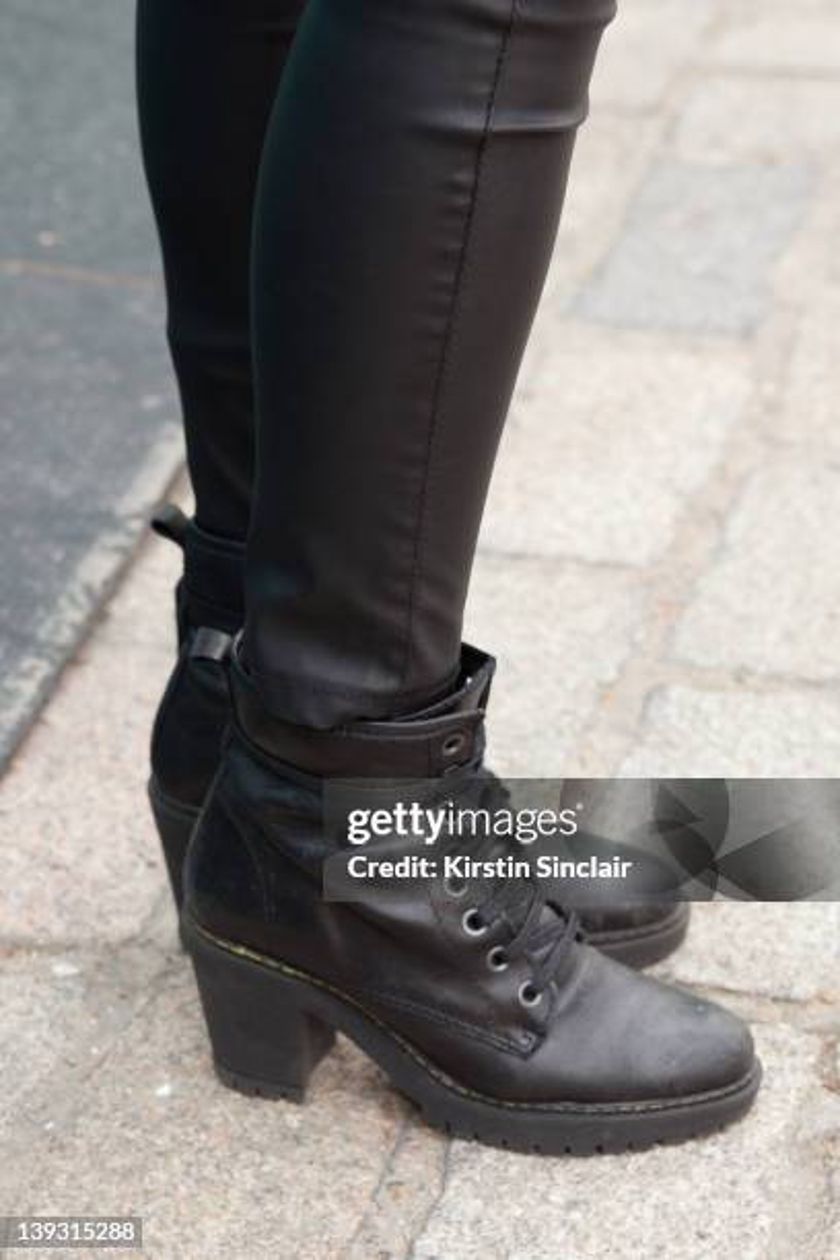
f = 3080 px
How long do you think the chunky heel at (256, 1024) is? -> 0.3 ft
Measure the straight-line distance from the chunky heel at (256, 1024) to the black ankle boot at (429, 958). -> 0.3 ft
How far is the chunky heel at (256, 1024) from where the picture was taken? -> 4.1 ft
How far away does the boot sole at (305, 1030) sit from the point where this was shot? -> 4.0 ft
